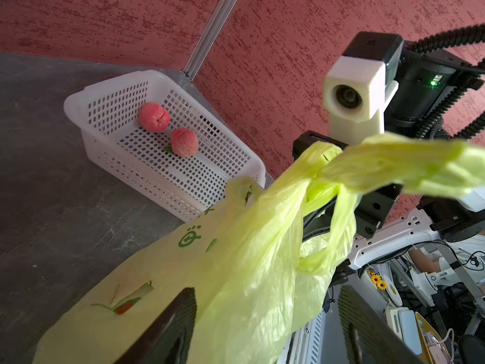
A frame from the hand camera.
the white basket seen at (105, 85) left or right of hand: Left.
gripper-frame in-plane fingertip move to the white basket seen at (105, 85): Left 27.2 cm, up 6.7 cm.
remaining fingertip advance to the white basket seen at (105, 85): 31.2 cm.
